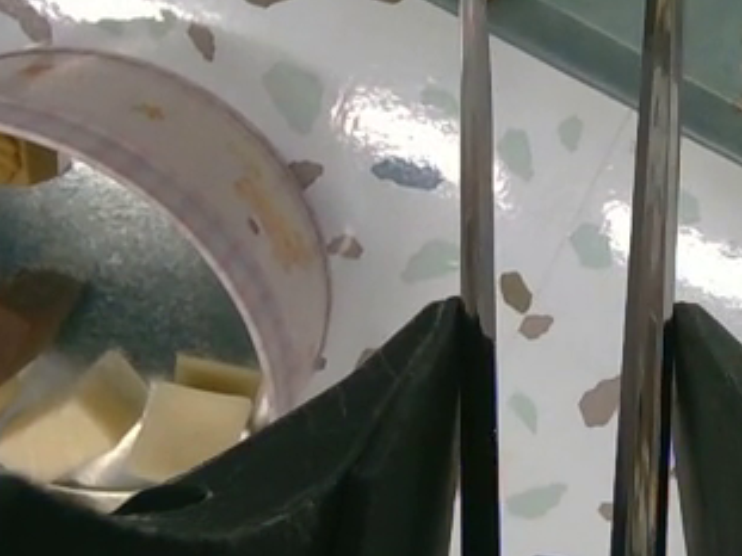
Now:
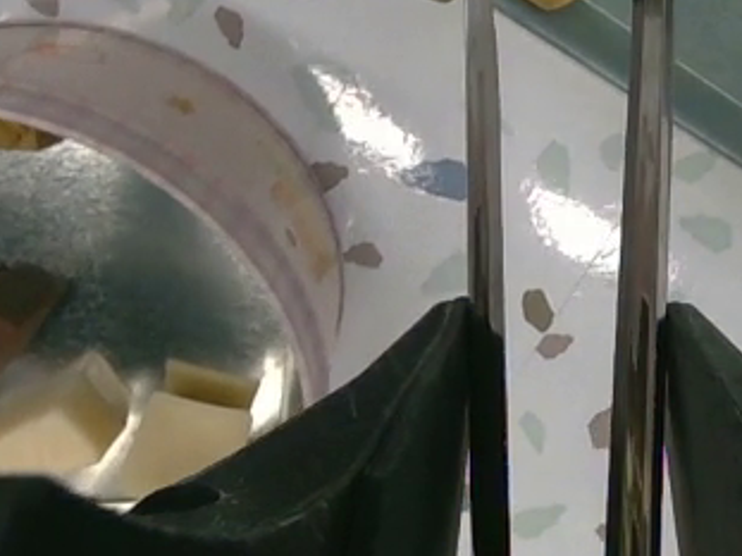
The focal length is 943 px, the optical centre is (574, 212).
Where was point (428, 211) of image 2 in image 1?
[401, 202]
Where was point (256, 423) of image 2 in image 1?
[256, 409]
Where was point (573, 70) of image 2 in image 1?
[523, 57]
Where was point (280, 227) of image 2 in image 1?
[238, 216]
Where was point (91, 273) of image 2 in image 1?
[98, 275]
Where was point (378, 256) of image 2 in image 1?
[358, 247]
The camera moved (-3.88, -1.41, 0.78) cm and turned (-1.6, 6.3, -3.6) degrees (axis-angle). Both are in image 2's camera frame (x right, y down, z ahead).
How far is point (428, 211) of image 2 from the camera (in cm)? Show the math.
Same point in image 1: (401, 202)
Lens distortion: small
Without the rotation = (401, 202) rotated by (1.6, -6.3, 3.6) degrees = (293, 161)
Shift in x = 293 - 428 = -135 px
Pixels from centre = 293 - 574 = -281 px
Depth = (focal length * move right - pixels from centre * move ahead) / shift = (943 * (-3.88) - (-281) * 0.78) / (-135) = (-3658.84 - (-219.18)) / (-135) = -3439.66 / (-135) = 25.5 cm
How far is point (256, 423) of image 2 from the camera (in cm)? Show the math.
Same point in image 1: (256, 409)
Lens distortion: small
Without the rotation = (256, 409) rotated by (1.6, -6.3, 3.6) degrees = (126, 366)
Shift in x = 126 - 256 = -130 px
Pixels from centre = 126 - 574 = -448 px
Depth = (focal length * move right - pixels from centre * move ahead) / shift = (943 * (-3.88) - (-448) * 0.78) / (-130) = (-3658.84 - (-349.44)) / (-130) = -3309.4 / (-130) = 25.5 cm
